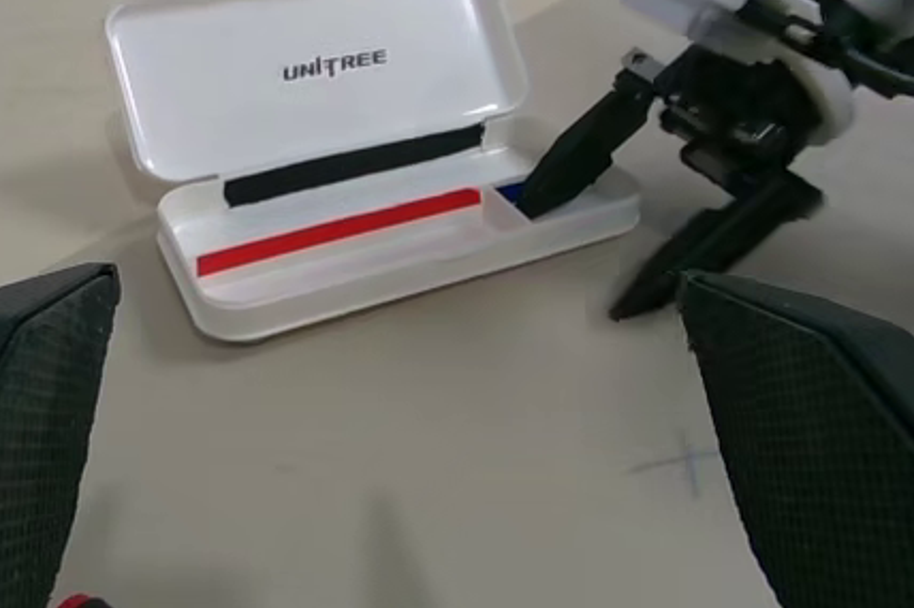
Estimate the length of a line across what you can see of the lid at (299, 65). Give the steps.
Real size ≈ 18.9 cm
Opposite edges: (125, 100), (508, 24)
Size in the image = √((508 - 125)² + (100 - 24)²) = 390 px
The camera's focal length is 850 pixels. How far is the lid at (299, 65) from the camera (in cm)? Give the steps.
Distance from the camera = focal length · real size / size in the image = 850 · 18.9 / 390 = 41.2 cm
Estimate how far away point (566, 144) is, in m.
0.362
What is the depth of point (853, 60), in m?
0.282
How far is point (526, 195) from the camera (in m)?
0.370
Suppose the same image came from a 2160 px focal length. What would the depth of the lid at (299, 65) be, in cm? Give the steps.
Distance from the camera = focal length · real size / size in the image = 2160 · 18.9 / 390 = 104.7 cm
